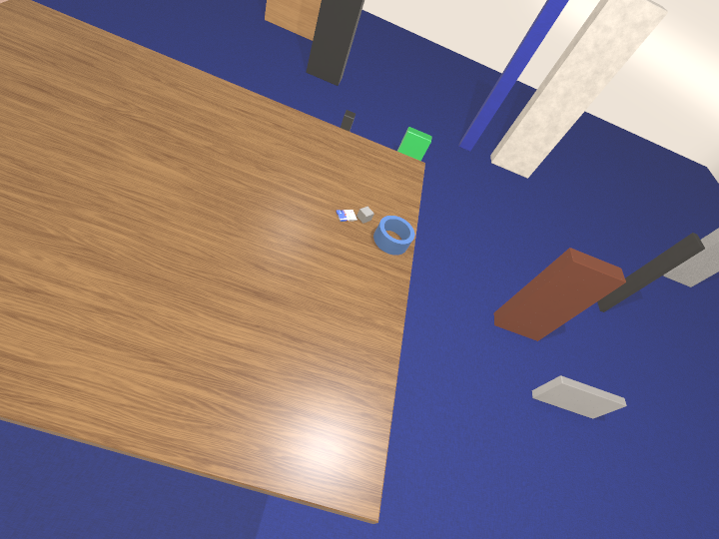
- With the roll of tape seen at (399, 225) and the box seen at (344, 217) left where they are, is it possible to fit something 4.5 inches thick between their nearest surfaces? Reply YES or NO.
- NO.
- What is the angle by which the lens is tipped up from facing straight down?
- 41 degrees.
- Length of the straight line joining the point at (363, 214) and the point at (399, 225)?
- 4.1 inches.
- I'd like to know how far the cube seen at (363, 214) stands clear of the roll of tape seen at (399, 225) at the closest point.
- 1.3 inches.
